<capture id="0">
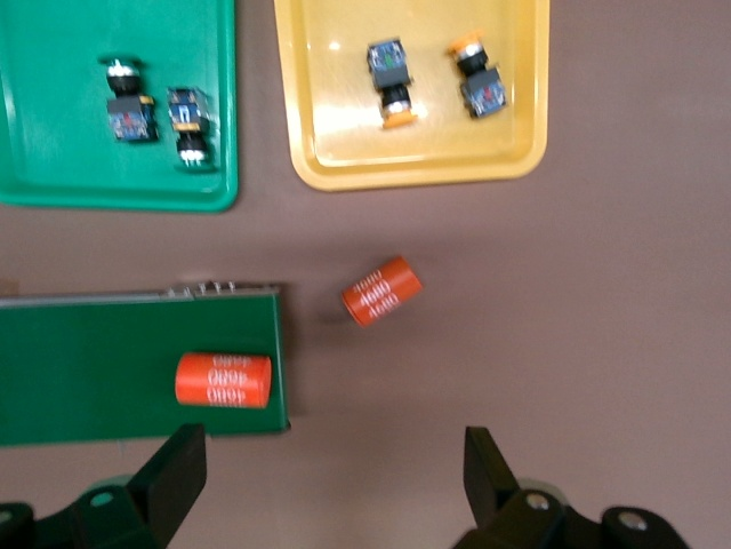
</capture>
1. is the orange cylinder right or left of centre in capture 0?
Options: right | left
left
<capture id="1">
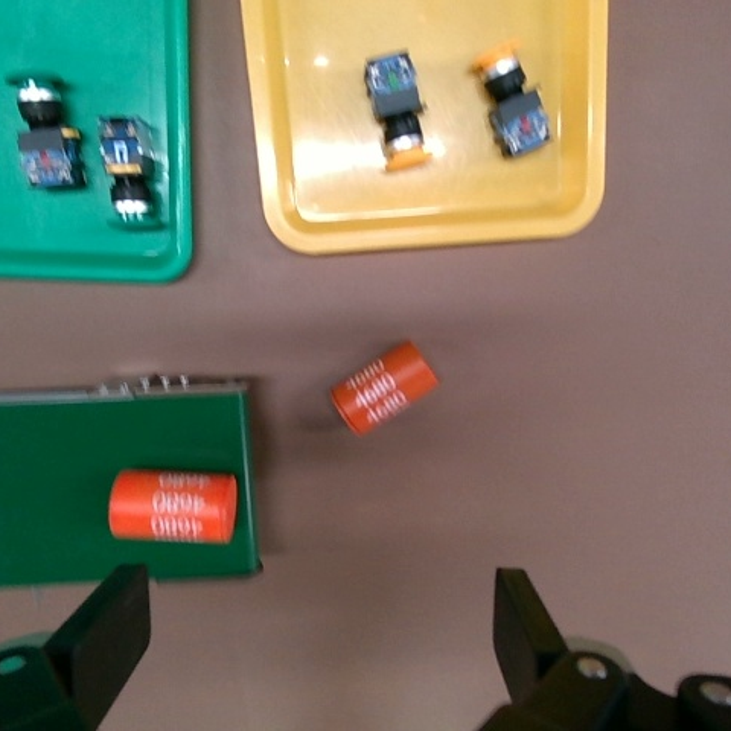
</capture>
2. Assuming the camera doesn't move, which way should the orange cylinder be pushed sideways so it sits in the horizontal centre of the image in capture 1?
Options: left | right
right
